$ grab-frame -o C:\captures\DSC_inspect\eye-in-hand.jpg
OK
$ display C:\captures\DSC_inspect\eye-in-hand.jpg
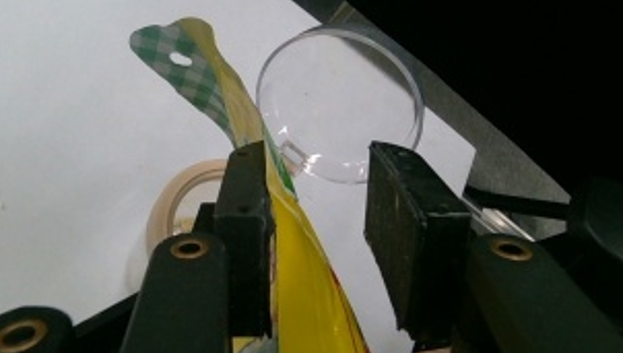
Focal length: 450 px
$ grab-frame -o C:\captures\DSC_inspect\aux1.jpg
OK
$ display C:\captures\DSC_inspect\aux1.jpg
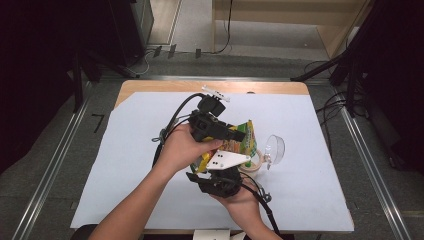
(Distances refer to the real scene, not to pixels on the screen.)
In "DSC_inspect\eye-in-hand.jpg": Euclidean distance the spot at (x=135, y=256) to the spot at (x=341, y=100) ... 17 cm.
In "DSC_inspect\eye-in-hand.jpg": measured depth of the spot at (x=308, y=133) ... 23 cm.
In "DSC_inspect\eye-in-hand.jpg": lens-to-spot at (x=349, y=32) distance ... 19 cm.
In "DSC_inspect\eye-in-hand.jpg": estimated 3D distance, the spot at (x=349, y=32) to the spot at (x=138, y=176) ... 19 cm.
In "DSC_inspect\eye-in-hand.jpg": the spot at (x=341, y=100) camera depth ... 22 cm.
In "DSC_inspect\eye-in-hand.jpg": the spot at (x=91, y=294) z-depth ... 26 cm.
